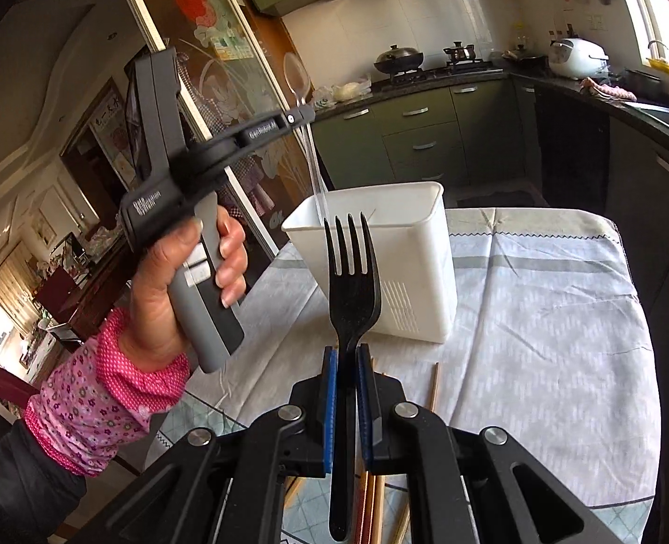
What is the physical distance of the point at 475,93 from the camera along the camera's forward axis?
4.126 ft

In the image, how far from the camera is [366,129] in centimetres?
155.6

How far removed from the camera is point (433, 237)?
0.203 meters

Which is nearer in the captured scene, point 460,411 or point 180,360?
point 180,360

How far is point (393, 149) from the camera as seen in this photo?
1.617m

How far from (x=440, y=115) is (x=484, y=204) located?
59.8 centimetres

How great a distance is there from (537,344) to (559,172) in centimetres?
129.2

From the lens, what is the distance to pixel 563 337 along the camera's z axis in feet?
0.730

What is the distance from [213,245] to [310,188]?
149.1 cm

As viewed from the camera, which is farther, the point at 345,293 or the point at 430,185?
the point at 430,185

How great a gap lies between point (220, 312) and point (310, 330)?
0.678 ft

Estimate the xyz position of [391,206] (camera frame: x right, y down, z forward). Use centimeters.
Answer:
(5.1, -5.9, 25.4)

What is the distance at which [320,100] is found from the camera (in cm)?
166.0

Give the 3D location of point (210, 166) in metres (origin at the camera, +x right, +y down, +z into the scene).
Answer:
(-0.065, -0.056, 0.136)

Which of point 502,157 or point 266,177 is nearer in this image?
point 266,177

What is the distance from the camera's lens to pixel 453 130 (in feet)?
4.748

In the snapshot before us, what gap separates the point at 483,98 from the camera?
1262 millimetres

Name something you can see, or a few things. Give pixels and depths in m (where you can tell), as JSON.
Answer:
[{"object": "black plastic fork", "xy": [351, 278]}, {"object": "worktop", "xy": [555, 315], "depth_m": 0.244}, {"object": "white plastic utensil caddy", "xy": [391, 259], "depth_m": 0.227}]
